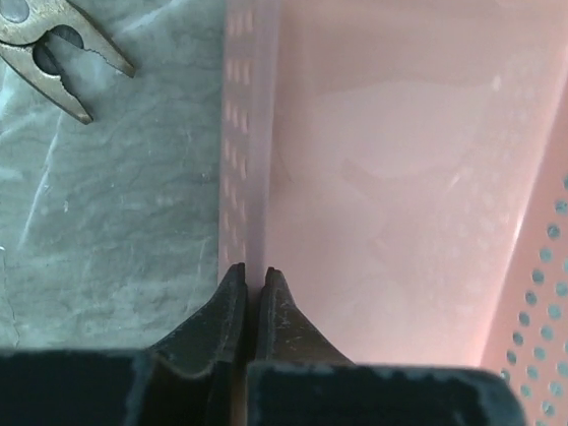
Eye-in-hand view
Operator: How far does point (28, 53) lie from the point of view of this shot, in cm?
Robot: 14.8 centimetres
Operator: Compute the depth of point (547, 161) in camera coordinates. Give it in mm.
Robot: 253 millimetres
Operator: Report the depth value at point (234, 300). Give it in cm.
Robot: 10.7 centimetres
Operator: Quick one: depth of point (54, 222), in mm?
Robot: 177 millimetres
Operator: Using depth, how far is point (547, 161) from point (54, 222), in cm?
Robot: 25.9 centimetres
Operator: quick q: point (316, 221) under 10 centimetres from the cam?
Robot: no
